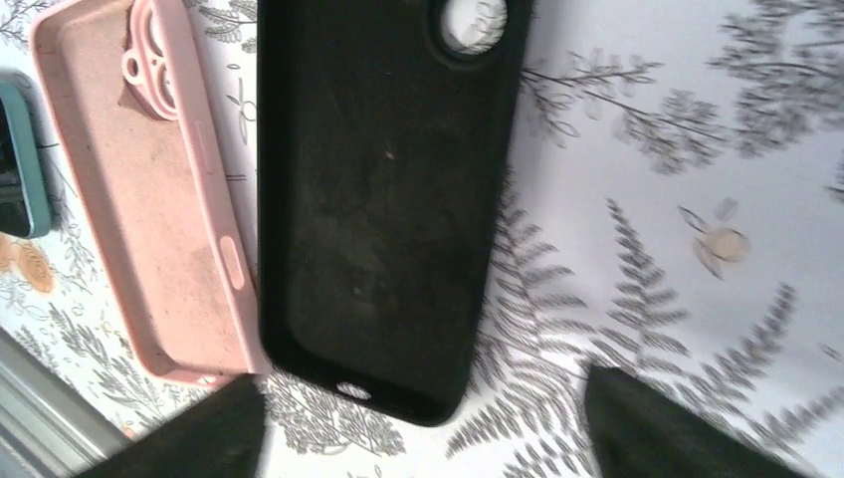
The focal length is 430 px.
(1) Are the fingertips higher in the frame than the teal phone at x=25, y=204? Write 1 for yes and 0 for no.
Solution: 0
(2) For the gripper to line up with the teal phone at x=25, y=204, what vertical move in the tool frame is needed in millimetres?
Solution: up: 5 millimeters
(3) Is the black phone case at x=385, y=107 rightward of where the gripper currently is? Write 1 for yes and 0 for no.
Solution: 0
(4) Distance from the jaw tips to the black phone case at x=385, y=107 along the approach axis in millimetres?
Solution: 56 millimeters
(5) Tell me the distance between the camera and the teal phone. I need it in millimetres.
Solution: 192 millimeters
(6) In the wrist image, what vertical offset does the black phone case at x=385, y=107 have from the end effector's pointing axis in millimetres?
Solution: up: 54 millimeters
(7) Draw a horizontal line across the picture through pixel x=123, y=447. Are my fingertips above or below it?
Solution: above
